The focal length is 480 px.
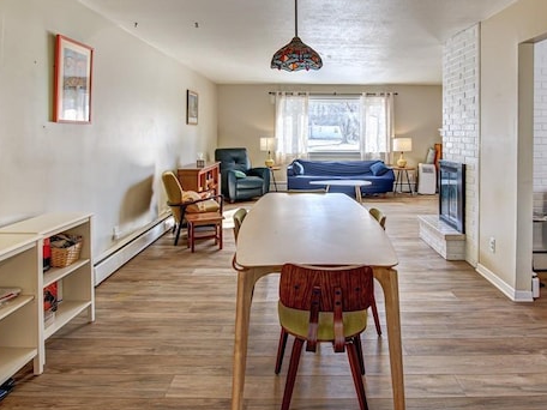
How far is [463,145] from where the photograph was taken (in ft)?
15.3

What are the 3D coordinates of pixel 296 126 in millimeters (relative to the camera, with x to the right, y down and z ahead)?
(508, -1678, 10116)

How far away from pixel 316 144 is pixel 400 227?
14.2 feet

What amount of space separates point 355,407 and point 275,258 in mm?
819

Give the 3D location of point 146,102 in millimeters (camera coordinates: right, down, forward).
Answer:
(-1448, -1184, 5600)

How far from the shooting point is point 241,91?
10.1m

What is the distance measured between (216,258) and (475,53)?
3.24m

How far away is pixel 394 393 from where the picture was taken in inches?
78.9

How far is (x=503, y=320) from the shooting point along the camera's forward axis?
10.3ft

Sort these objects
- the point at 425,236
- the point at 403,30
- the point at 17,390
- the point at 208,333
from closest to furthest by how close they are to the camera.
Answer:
the point at 17,390 → the point at 208,333 → the point at 403,30 → the point at 425,236

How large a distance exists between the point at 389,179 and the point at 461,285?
215 inches

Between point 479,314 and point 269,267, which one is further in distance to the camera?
point 479,314

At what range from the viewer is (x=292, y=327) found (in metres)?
2.05

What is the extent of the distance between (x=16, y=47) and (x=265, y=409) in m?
2.56

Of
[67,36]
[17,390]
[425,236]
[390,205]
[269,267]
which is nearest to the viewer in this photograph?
[269,267]

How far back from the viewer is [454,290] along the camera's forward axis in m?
3.80

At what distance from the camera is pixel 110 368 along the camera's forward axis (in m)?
2.65

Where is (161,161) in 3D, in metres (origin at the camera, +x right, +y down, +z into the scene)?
(-1.43, -0.57, 6.25)

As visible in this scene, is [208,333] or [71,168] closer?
[208,333]

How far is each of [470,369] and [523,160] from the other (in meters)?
1.76

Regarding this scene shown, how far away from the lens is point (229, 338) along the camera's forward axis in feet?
9.78

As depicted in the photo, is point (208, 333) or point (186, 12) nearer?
point (208, 333)

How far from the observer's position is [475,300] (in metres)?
3.56
